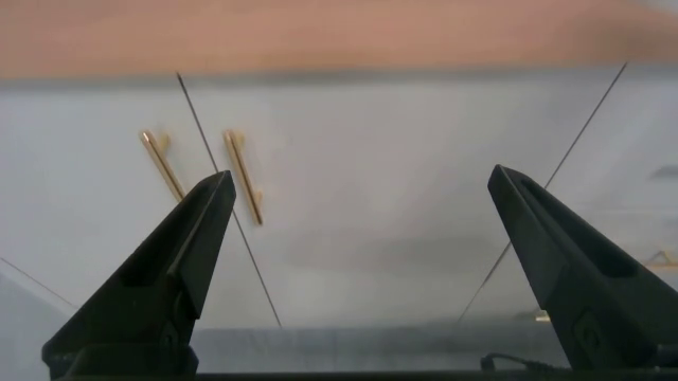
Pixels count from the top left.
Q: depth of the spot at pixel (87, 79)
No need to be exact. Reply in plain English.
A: The camera sees the spot at pixel (87, 79) at a depth of 28 cm.
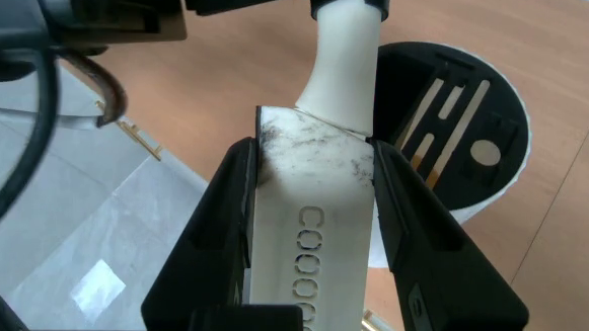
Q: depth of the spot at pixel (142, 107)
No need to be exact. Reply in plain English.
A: The camera sees the spot at pixel (142, 107) at a depth of 53 cm.
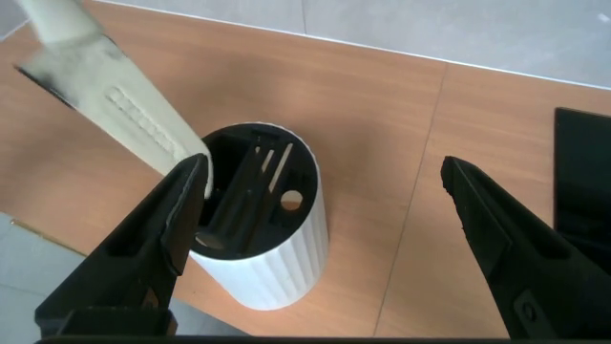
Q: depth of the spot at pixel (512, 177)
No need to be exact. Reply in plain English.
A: The camera sees the spot at pixel (512, 177) at a depth of 50 cm.
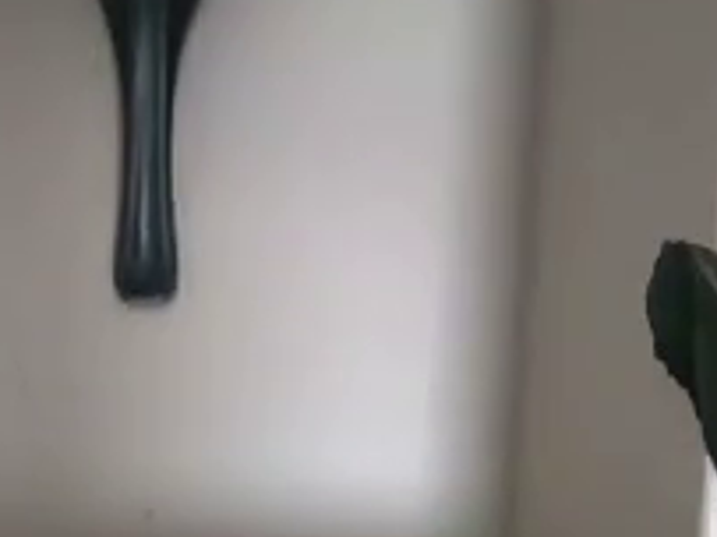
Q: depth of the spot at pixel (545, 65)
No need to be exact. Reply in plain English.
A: The camera sees the spot at pixel (545, 65) at a depth of 42 cm.
